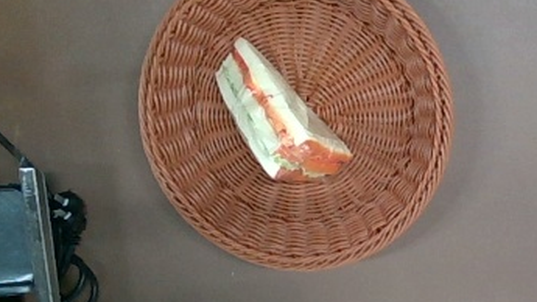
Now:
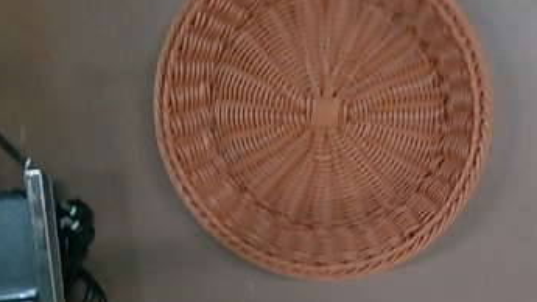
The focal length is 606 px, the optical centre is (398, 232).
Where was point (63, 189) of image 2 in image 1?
[55, 180]
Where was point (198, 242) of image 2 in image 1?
[182, 232]
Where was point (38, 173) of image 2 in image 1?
[32, 170]
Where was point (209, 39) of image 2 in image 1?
[190, 46]
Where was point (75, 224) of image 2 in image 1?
[67, 215]
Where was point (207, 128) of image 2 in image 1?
[189, 127]
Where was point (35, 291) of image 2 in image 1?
[30, 277]
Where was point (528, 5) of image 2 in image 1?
[491, 16]
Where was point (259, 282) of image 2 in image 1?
[239, 270]
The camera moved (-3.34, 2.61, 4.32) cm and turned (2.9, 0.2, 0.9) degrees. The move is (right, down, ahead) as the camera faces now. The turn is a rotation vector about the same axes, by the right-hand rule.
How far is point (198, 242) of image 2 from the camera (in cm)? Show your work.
In image 1: (182, 232)
Lens distortion: small
Corrected for the turn = (182, 232) rotated by (-2.9, -0.2, -0.9) degrees = (180, 266)
Parallax in y = 266 - 242 = 24 px
Pixels from centre = 266 - 232 = 34 px
Depth = (focal length * move down - pixels from centre * move ahead) / parallax = (606 * 2.61 - 34 * 4.32) / 24 = (1581.66 - 146.88) / 24 = 1434.78 / 24 = 59.8 cm
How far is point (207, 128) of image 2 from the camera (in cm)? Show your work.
In image 1: (189, 127)
Lens distortion: small
Corrected for the turn = (189, 127) rotated by (-2.9, -0.2, -0.9) degrees = (187, 162)
Parallax in y = 162 - 128 = 34 px
Pixels from centre = 162 - 232 = -70 px
Depth = (focal length * move down - pixels from centre * move ahead) / parallax = (606 * 2.61 - (-70) * 4.32) / 34 = (1581.66 - (-302.4)) / 34 = 1884.06 / 34 = 55.4 cm
